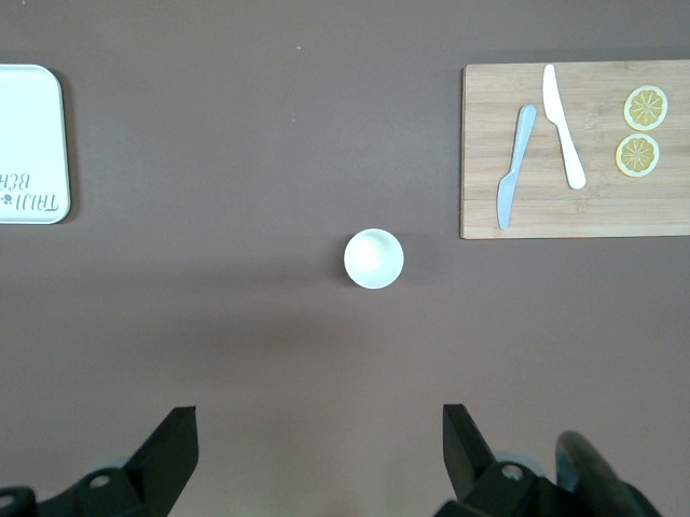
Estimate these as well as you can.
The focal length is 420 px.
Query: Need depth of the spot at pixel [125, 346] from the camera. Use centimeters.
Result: Depth: 63.3 cm.
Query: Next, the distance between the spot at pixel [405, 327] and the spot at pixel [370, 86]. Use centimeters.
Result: Best guess: 35.2 cm.
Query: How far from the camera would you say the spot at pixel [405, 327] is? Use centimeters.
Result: Maybe 62.6 cm.
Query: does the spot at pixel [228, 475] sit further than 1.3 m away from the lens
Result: No
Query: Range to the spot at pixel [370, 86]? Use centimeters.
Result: Looks like 58.2 cm.
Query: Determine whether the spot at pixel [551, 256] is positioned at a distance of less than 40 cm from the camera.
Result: No
